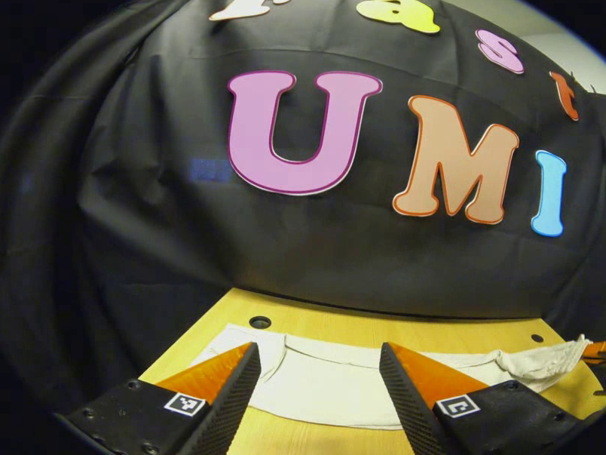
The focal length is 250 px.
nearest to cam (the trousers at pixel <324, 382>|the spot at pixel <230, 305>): trousers at pixel <324, 382>
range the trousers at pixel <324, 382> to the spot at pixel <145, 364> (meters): 0.685
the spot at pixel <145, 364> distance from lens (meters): 0.589
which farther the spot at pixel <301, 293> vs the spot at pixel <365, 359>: spot at pixel <301, 293>
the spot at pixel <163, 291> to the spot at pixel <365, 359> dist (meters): 0.597
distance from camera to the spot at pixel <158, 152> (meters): 0.507
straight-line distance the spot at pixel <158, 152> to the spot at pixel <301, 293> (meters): 0.565
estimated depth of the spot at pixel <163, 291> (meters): 0.617
